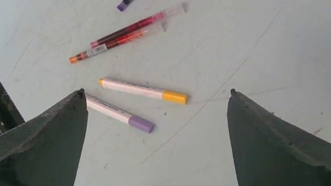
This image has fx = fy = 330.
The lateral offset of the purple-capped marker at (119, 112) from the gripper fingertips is 51 millimeters left.
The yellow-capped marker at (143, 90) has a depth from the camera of 423 millimeters.
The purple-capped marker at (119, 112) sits 421 millimeters from the camera.
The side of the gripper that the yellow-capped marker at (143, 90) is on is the left.
